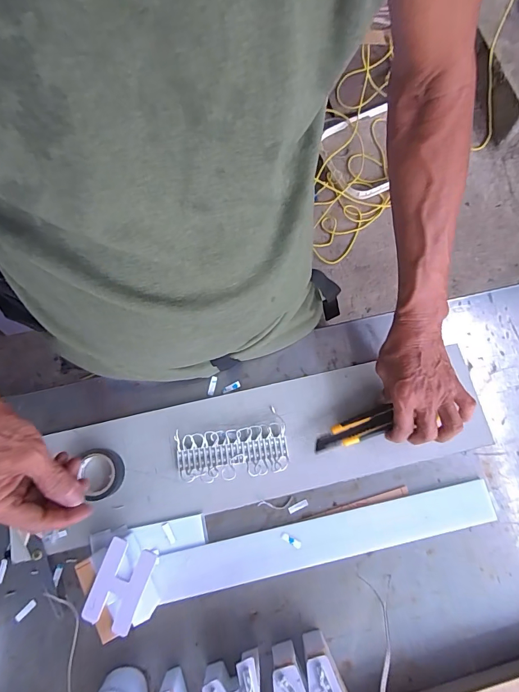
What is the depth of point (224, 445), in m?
0.462
